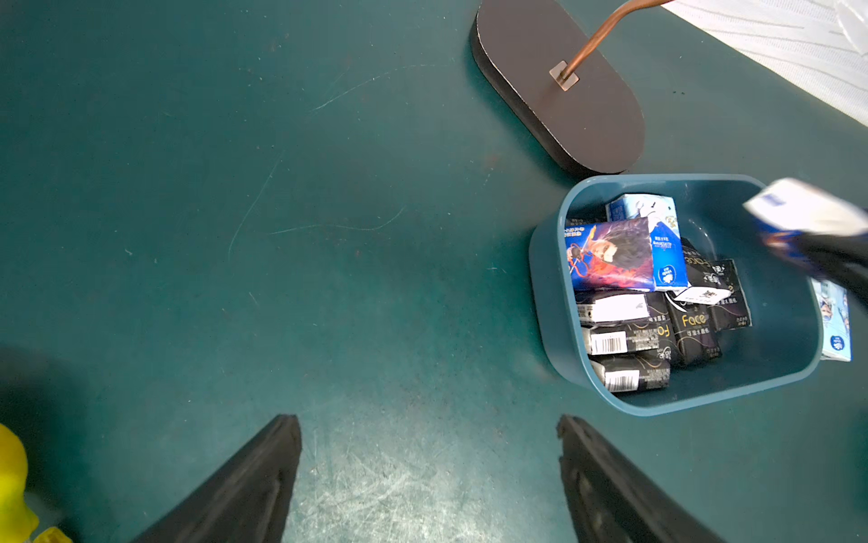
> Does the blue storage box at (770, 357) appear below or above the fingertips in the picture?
above
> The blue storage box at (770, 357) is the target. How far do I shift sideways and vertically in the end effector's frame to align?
right 11.4 inches, then down 3.7 inches
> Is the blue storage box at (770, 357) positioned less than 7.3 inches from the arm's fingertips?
no
